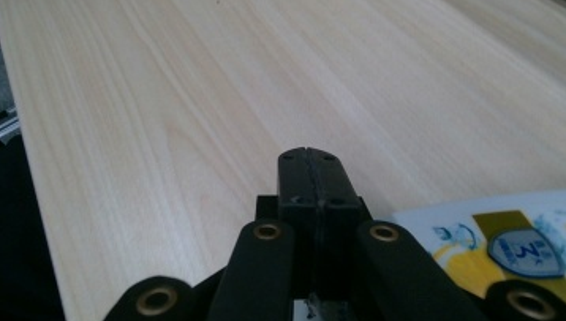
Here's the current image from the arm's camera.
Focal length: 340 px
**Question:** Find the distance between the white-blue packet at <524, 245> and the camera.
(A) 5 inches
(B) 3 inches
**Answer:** (A) 5 inches

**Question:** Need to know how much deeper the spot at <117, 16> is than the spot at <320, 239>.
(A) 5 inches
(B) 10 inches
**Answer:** (A) 5 inches

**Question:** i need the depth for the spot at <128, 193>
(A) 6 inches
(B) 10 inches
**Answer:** (A) 6 inches

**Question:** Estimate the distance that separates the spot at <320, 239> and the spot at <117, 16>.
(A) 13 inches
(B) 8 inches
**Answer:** (B) 8 inches

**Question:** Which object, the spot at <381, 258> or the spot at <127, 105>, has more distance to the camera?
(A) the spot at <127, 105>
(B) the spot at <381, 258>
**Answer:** (A) the spot at <127, 105>

